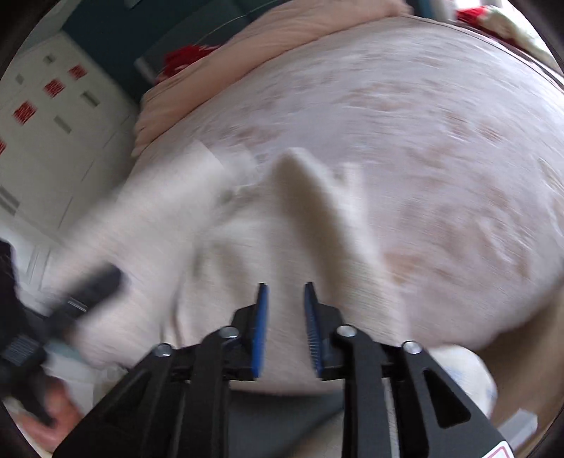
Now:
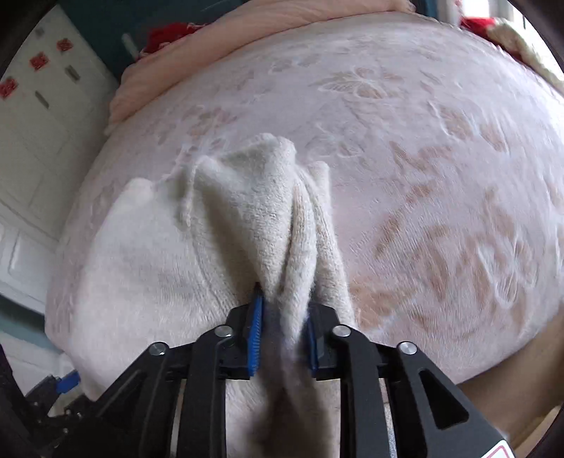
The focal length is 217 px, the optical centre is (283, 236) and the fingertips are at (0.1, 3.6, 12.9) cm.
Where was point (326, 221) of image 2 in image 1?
[358, 213]
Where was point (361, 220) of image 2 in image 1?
[388, 207]
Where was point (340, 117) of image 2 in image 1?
[363, 130]
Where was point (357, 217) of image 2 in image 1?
[385, 206]
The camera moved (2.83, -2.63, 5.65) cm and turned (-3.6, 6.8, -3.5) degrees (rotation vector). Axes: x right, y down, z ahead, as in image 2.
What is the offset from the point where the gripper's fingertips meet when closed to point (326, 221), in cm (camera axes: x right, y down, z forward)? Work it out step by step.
Match in image 1: (358, 213)
Lens distortion: too large to triangulate
Estimated depth ~ 14.0 cm
Right of the camera = (x - centre x) * depth / focal length = (326 - 283) * 14.0 / 217 = 2.8 cm
Down from the camera = (y - centre y) * depth / focal length = (221 - 236) * 14.0 / 217 = -1.0 cm
Offset = (right, down, depth) - fingertips = (2.8, -1.0, 14.0) - (0.1, 3.6, 12.9) = (2.7, -4.6, 1.1) cm
Between the fingers? no
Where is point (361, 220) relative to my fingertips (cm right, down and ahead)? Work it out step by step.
Match in image 1: (388, 207)
Lens distortion: small
Without the rotation = (388, 207) rotated by (3.6, -6.8, 3.5) degrees = (360, 200)
Parallax in y = 200 - 220 = -20 px
Pixels from centre = 200 - 236 = -36 px
Depth = (focal length * move down - pixels from centre * move ahead) / parallax = (217 * (-2.63) - (-36) * 5.65) / (-20) = (-570.71 - (-203.4)) / (-20) = -367.31 / (-20) = 18.4 cm
Right of the camera ~ 7.0 cm
Down from the camera ~ -1.4 cm
Offset = (right, down, depth) - fingertips = (7.0, -1.4, 18.4) - (0.1, 3.6, 12.9) = (6.9, -5.0, 5.5) cm
Between the fingers? no
